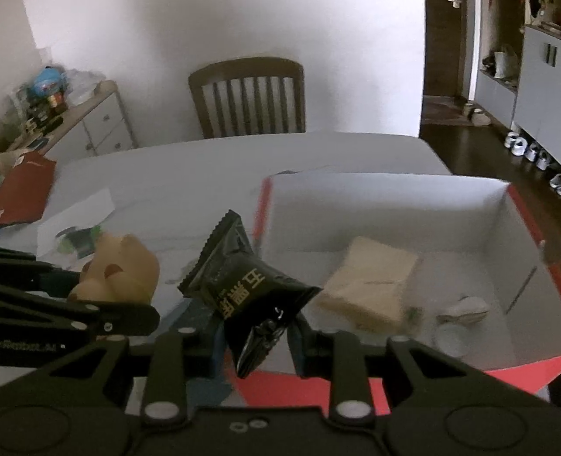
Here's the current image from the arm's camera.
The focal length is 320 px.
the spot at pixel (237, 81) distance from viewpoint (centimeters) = 119.4
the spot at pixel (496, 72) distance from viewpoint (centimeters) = 206.9
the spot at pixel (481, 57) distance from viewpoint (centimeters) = 219.3
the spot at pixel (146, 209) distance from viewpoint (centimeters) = 49.9
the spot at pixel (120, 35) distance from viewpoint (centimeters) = 102.7
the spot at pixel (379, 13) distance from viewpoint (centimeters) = 99.6
